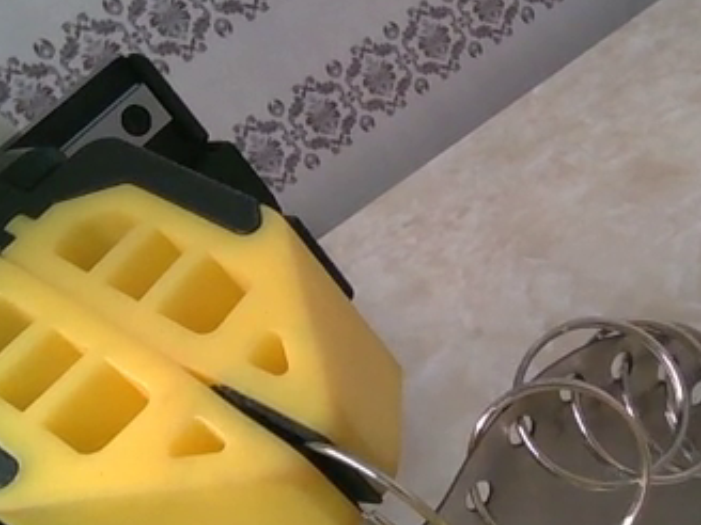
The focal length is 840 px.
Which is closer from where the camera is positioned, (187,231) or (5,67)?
(187,231)

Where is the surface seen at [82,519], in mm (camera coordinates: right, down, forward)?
(-30, 29, 97)

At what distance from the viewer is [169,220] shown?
12.1 centimetres

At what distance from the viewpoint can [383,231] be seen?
0.673 metres

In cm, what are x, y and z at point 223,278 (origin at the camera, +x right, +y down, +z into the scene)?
(-1.7, 0.2, 11.5)

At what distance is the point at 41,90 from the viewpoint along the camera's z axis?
67.3 centimetres

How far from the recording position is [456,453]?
439 mm

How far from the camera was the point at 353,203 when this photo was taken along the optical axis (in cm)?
78.0

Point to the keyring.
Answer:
(655, 427)

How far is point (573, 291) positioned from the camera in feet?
1.603

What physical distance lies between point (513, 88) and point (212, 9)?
0.919ft

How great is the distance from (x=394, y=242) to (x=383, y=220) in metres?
0.042

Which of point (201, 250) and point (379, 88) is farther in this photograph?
point (379, 88)

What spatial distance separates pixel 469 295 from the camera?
545 millimetres

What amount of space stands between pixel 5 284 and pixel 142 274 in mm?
18

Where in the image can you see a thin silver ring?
(381, 508)

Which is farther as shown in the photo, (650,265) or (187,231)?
(650,265)

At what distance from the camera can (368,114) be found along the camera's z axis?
2.478 ft

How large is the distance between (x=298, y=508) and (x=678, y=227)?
1.446 feet
